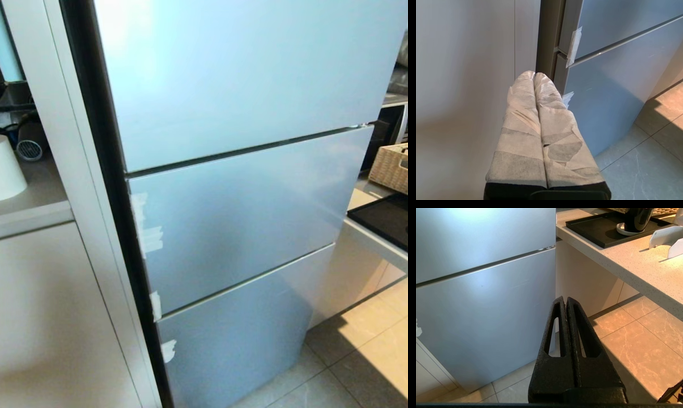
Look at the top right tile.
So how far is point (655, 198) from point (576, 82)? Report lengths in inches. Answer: 35.5
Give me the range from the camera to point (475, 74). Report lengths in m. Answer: 0.498
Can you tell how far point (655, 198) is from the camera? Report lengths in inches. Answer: 48.3
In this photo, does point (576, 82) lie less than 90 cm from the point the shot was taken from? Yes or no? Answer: yes
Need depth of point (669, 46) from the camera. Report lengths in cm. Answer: 91.7
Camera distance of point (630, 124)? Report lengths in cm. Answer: 131.6
